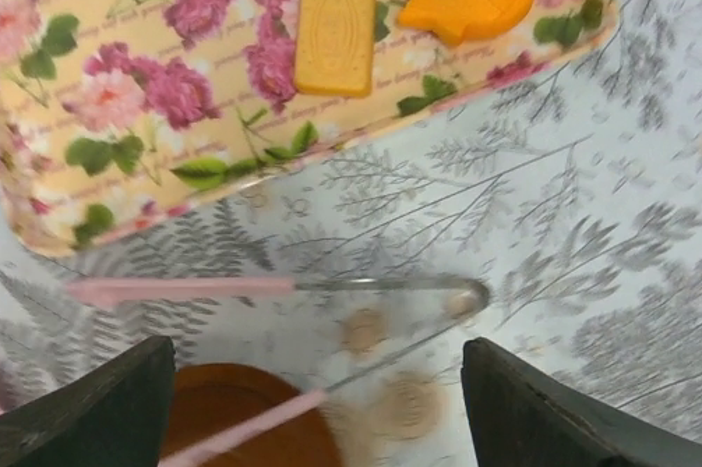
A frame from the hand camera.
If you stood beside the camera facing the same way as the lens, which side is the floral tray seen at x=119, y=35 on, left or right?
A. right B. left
B
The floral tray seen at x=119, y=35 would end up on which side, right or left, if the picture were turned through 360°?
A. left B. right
A
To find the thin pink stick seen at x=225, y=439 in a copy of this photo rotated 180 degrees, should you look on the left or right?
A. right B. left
A
